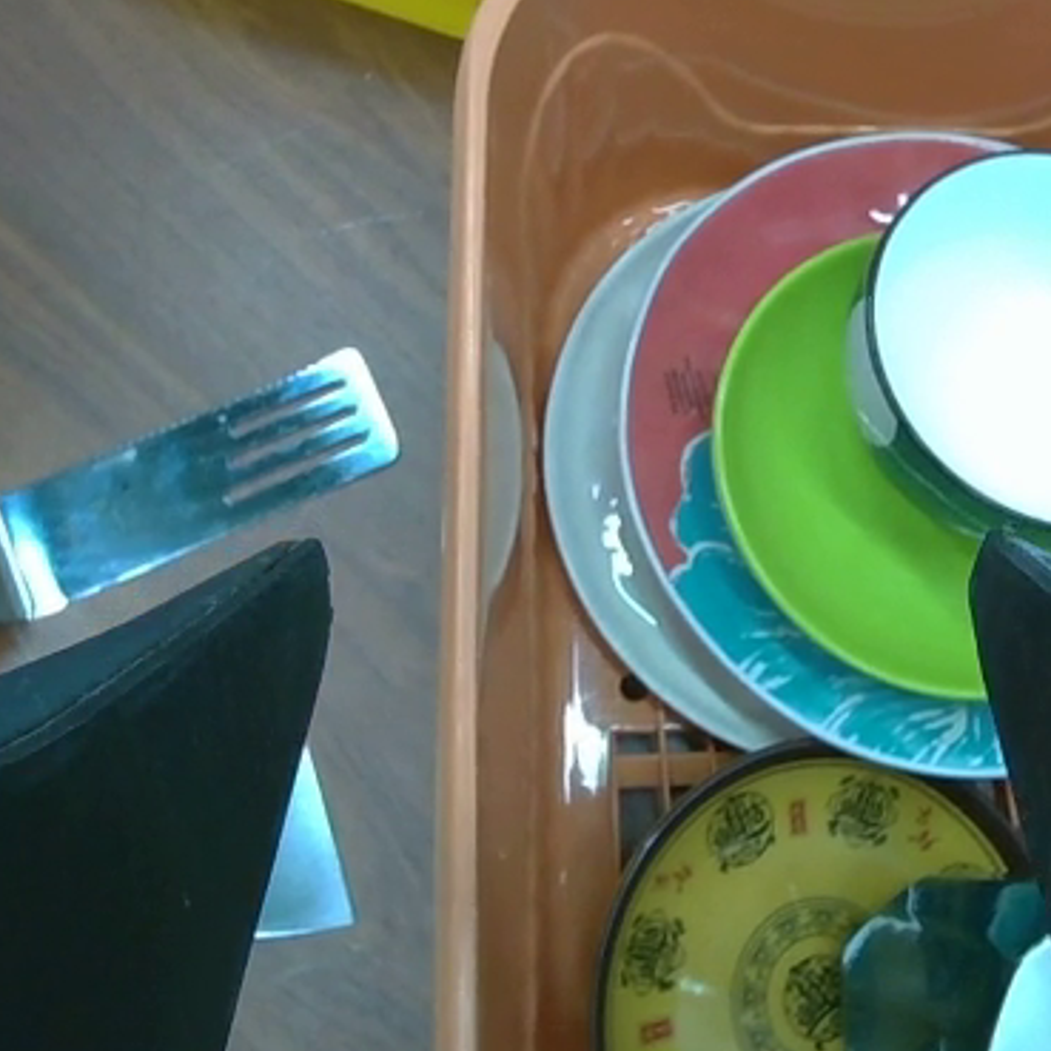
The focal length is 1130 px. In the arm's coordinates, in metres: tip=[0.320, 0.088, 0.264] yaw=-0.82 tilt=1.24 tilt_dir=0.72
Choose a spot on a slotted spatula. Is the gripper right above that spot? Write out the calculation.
Slotted spatula: at (126, 511)
Going straight down, the gripper lands at: (596, 730)
Gap right in the picture ~ -0.165 m
Gap up in the picture ~ 0.075 m
Picture right, in the arm's axes = (cos(yaw), sin(yaw)) = (cos(-0.82), sin(-0.82)) = (0.682, -0.731)
Picture up, in the arm's axes = (-sin(yaw), cos(yaw)) = (0.731, 0.682)
Move = gap right * picture right + gap up * picture up = -0.165 * (0.682, -0.731) + 0.075 * (0.731, 0.682) = (-0.058, 0.172) m
Target = tip + move = (0.320, 0.088) + (-0.058, 0.172) = (0.262, 0.260) m
Distance to move = sqrt((-0.058)**2 + 0.172**2) = 0.182 m
Lined up (within 0.02 m)? 0.182 >= 0.02, so no
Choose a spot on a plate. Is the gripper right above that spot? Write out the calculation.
Plate: at (790, 850)
Going straight down, the gripper lands at: (596, 730)
Gap right in the picture ~ 0.059 m
Gap up in the picture ~ -0.036 m
Picture right, in the arm's axes = (cos(yaw), sin(yaw)) = (cos(-0.82), sin(-0.82)) = (0.682, -0.731)
Picture up, in the arm's axes = (-sin(yaw), cos(yaw)) = (0.731, 0.682)
Move = gap right * picture right + gap up * picture up = 0.059 * (0.682, -0.731) + (-0.036) * (0.731, 0.682) = (0.014, -0.068) m
Target = tip + move = (0.320, 0.088) + (0.014, -0.068) = (0.334, 0.020) m
Distance to move = sqrt(0.014**2 + (-0.068)**2) = 0.069 m
Lined up (within 0.02 m)? 0.069 >= 0.02, so no
